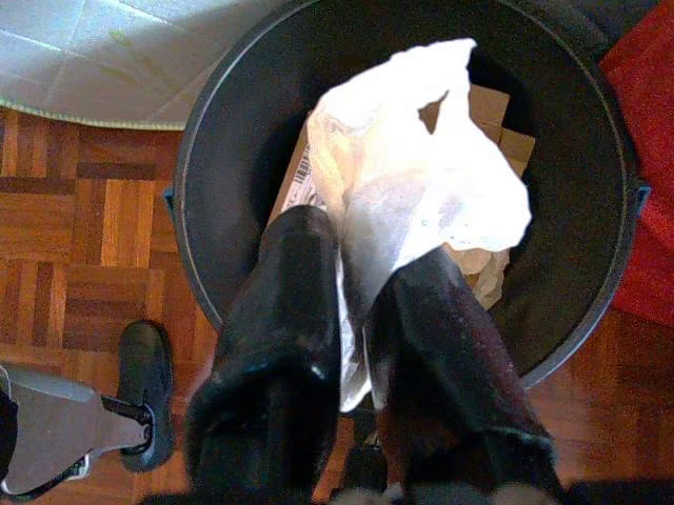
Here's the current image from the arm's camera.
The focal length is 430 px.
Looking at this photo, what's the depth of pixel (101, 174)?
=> 62.5 centimetres
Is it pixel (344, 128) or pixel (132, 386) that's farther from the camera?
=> pixel (132, 386)
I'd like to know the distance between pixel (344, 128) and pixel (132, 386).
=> 58.4 centimetres
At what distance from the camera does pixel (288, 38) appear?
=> 29.6 centimetres
